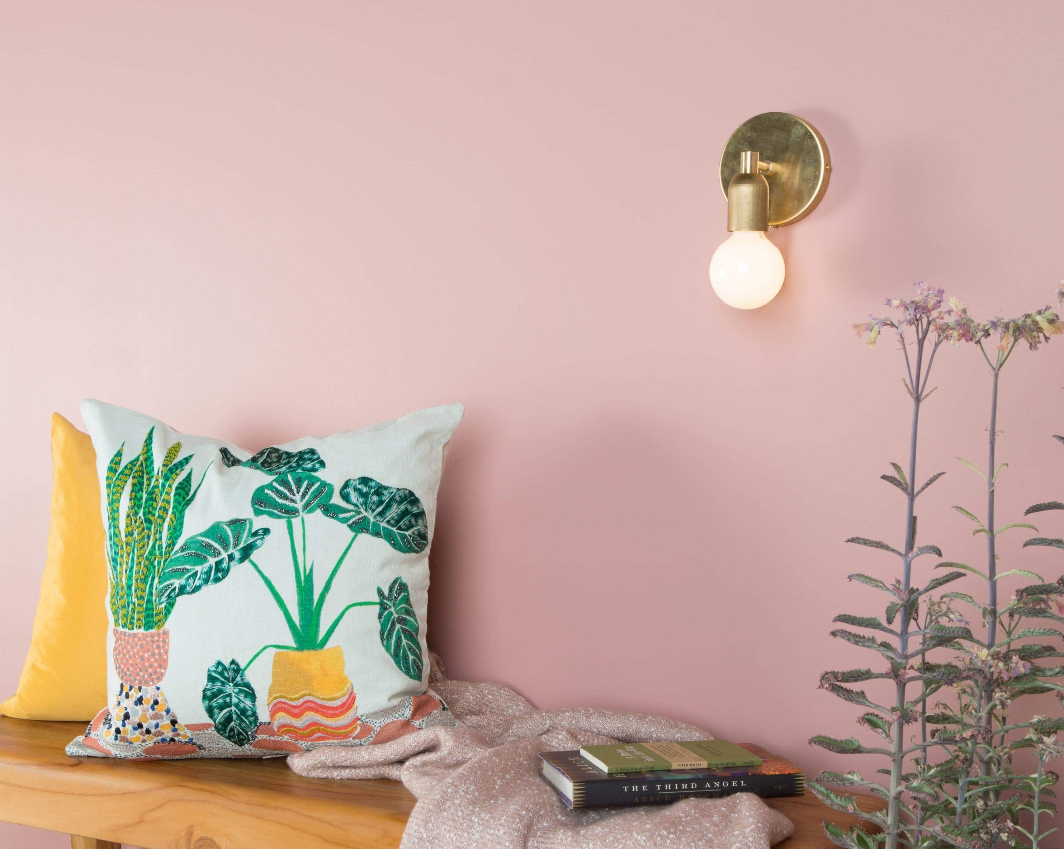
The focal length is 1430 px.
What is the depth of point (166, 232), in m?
2.242
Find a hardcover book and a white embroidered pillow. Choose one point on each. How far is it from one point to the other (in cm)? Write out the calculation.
Hardcover book: at (667, 783), depth: about 163.7 cm
White embroidered pillow: at (265, 586), depth: about 180.7 cm
Difference in the image plane: about 53.4 cm
Depth difference = 180.7 - 163.7 = 17.0 cm
Distance = sqrt(difference in the image plane^2 + depth difference^2) = sqrt(53.4^2 + 17.0^2) = 56.0 cm
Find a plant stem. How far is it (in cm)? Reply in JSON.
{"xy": [991, 513], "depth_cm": 153.6}
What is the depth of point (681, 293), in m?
1.887
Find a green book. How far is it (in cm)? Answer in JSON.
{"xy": [667, 756], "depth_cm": 167.7}
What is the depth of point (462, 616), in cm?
204.9
